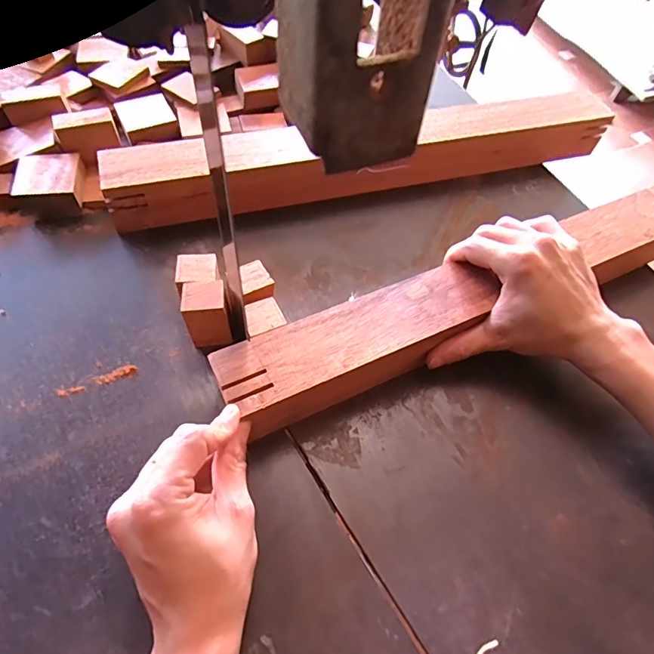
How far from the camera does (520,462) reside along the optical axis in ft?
1.181

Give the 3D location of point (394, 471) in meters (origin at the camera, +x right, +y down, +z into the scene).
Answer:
(0.051, 0.109, 0.349)

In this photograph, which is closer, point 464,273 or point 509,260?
point 509,260

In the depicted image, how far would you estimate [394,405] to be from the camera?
0.376m

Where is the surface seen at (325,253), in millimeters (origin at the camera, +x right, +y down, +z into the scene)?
(-2, -72, 456)

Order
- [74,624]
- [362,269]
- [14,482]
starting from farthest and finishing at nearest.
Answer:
[362,269]
[14,482]
[74,624]

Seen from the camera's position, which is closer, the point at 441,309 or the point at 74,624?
the point at 74,624

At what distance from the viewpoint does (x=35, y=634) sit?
0.281m

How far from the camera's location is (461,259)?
38.4 centimetres

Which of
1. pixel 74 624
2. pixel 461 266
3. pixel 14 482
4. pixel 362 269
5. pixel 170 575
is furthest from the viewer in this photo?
pixel 362 269

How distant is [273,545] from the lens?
31.7 cm

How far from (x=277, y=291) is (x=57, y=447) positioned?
0.699ft

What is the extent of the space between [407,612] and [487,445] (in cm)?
13.4

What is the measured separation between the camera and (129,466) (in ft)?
1.109

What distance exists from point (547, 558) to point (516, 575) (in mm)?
27

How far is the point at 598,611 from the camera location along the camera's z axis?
306 mm

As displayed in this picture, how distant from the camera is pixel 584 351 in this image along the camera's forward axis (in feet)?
1.124

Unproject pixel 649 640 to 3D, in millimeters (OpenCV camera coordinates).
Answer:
(208, 202, 299)

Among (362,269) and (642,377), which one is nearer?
(642,377)

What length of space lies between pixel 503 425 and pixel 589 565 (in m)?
0.108

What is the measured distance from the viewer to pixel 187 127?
52.0cm

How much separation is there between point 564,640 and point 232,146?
18.65 inches

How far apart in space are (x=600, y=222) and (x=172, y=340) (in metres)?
0.400
